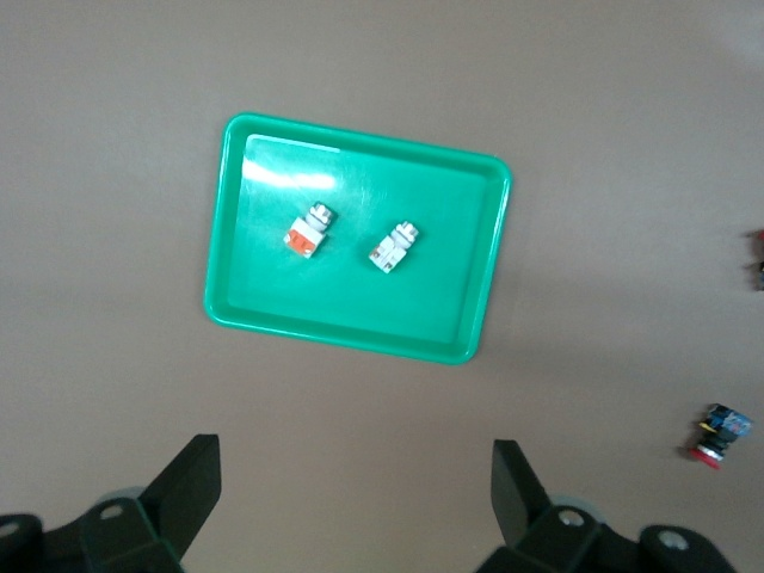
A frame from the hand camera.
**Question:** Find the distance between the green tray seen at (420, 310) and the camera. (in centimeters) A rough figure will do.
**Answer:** 59 cm

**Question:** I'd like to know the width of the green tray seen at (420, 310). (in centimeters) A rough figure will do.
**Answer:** 34 cm

